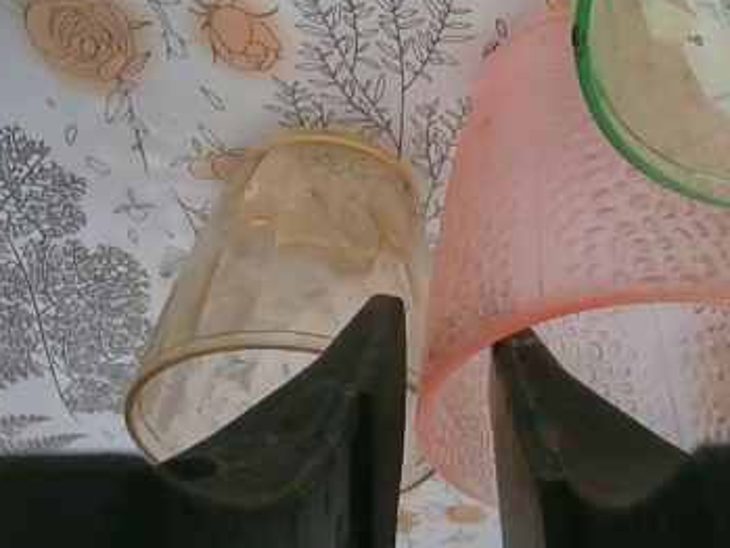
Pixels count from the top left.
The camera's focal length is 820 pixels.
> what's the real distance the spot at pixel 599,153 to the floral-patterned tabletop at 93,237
From the spot at pixel 599,153 to the floral-patterned tabletop at 93,237 it is 17.4 centimetres.
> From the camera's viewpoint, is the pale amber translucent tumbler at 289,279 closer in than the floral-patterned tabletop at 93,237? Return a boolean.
True
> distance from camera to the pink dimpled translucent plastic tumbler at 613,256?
Looking through the camera, the pink dimpled translucent plastic tumbler at 613,256 is about 13.2 centimetres away.
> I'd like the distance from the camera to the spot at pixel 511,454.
The camera's distance to the spot at pixel 511,454 comes out to 9.2 centimetres.
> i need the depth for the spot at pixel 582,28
The spot at pixel 582,28 sits 10.3 centimetres from the camera.
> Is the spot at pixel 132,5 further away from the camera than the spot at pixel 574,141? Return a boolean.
True
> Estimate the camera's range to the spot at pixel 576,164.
In camera coordinates, the spot at pixel 576,164 has a depth of 14.7 centimetres.
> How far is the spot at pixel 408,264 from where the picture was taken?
Looking through the camera, the spot at pixel 408,264 is about 19.6 centimetres away.
